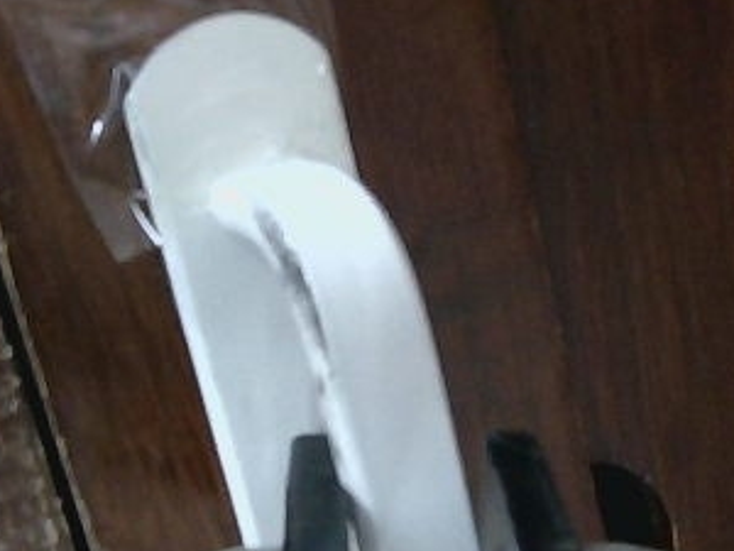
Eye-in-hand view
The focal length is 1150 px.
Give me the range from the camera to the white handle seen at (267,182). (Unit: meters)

about 0.158 m

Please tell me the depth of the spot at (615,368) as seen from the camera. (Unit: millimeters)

about 206 mm

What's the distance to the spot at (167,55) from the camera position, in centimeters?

about 16.5 cm

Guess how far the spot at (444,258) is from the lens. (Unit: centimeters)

about 19.0 cm

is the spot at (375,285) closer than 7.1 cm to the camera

no

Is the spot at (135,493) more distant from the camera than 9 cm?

yes

